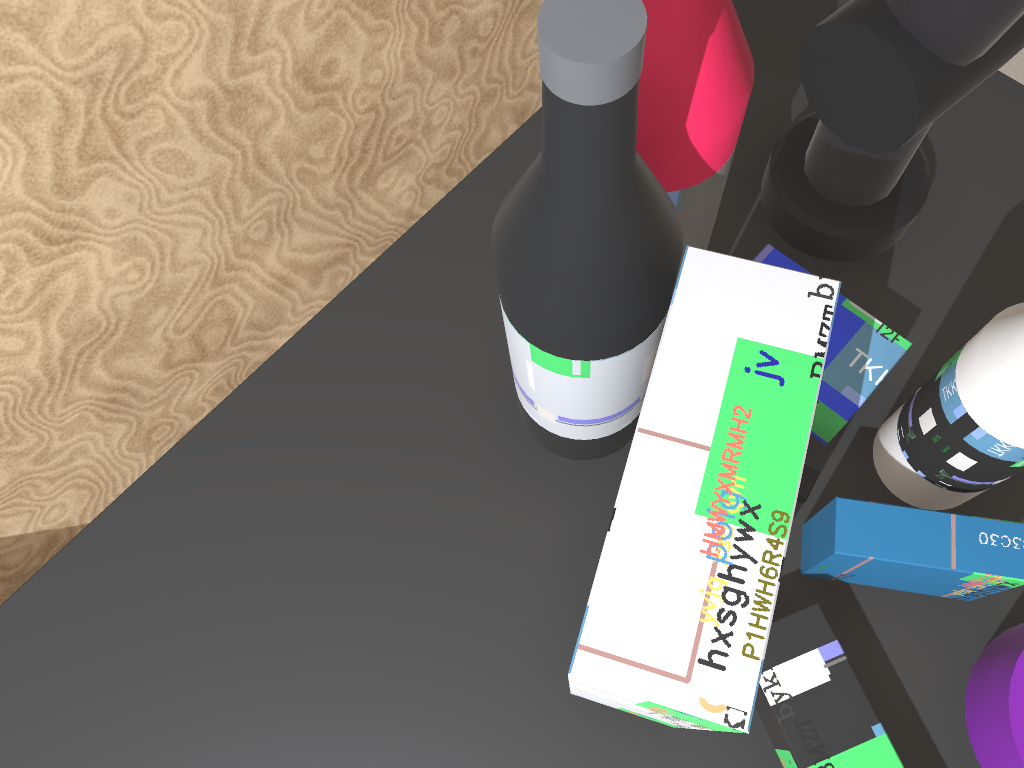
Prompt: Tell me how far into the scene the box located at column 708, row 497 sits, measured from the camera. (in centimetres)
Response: approx. 27.9 cm

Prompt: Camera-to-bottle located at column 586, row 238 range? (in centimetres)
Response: approx. 30.2 cm

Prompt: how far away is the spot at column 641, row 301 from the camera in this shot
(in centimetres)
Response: approx. 32.8 cm

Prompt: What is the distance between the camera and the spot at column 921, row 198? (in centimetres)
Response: approx. 51.1 cm

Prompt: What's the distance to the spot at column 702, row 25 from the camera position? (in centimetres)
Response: approx. 32.4 cm

